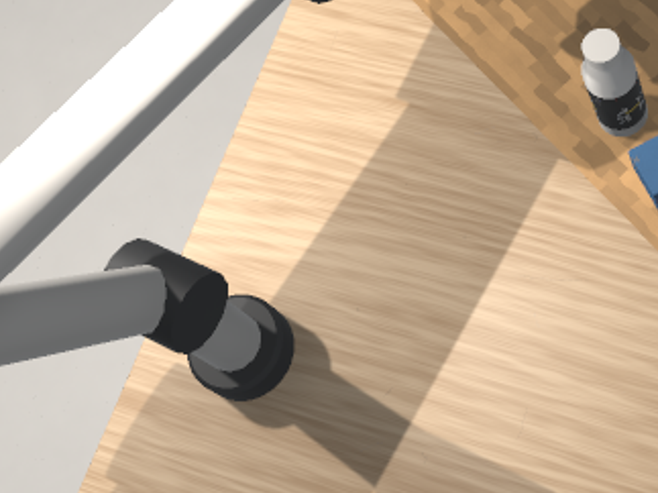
Q1. How far away does the bottle seen at (614, 84) sit from the point where this was shot, in cm? Round it. Leave out the unit.
A1. 102

Q2. depth of the spot at (638, 420)
[cm] Round it. Leave out the unit.
A2. 103

Q3. How far off is the spot at (589, 286) from whoever took this picture, in cm? Round it. Leave out the unit.
A3. 108

Q4. Looking at this photo, is the spot at (82, 47) or the spot at (432, 41) farther from where the picture was taken?
A4. spot at (82, 47)

Q5. Tell me how far into the scene the spot at (247, 369) sits, measured from the camera. [cm] Round it. Leave out the unit.
A5. 112

Q6. Is the spot at (282, 357) nearer than 81 cm to the camera or not? Yes or no?
A6. no

